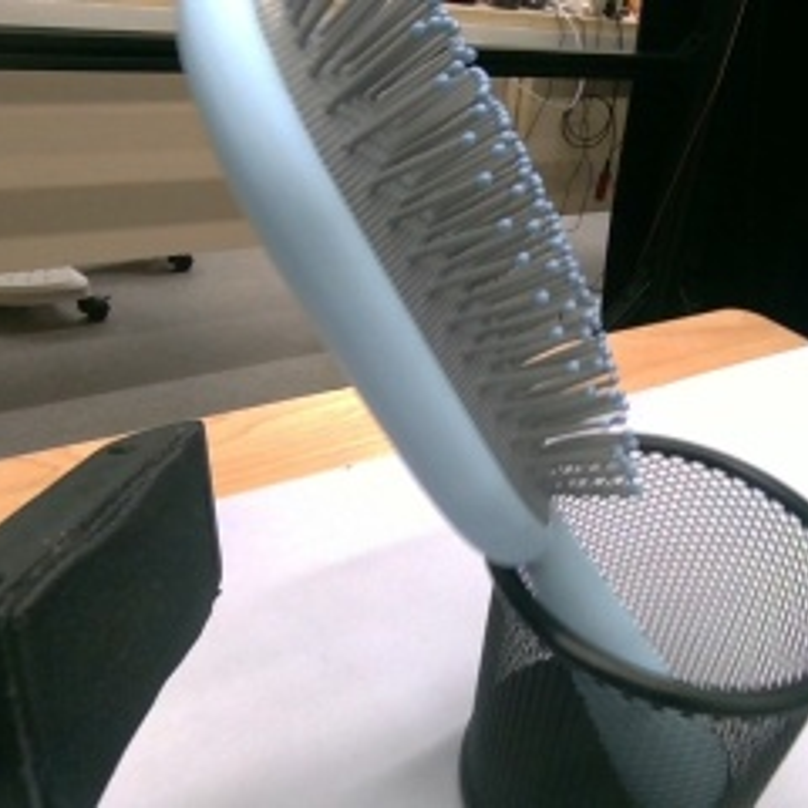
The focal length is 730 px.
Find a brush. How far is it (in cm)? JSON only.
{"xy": [385, 183], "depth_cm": 10.4}
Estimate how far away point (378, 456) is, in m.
0.382
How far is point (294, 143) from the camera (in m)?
0.092
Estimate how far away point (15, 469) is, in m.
0.345
